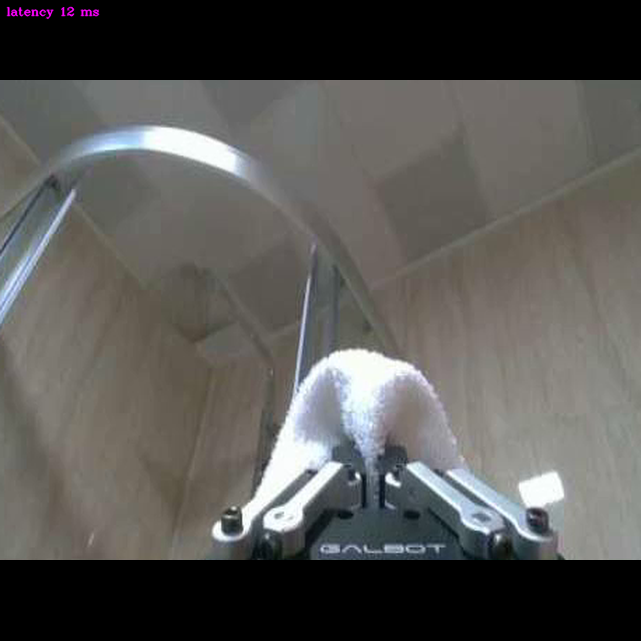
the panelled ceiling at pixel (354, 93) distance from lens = 4.1 feet
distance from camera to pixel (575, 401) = 3.5 feet
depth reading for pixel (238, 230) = 5.1 feet
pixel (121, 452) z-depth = 4.9 feet
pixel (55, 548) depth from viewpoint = 4.1 feet
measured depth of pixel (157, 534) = 5.0 feet
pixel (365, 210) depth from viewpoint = 4.8 feet
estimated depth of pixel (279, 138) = 4.4 feet
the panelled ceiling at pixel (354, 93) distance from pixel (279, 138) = 0.8 feet
